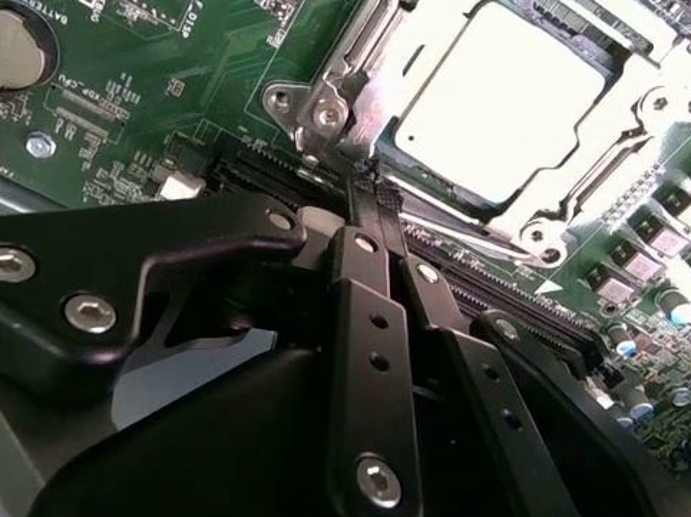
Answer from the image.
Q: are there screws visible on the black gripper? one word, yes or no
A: Yes
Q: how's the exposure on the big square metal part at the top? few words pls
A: Overexposed, blown out to white
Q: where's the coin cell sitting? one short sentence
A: The coin cell is in a round black holder on the green circuit board.
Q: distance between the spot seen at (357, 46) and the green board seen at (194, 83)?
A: Approximately 4.4 cm.
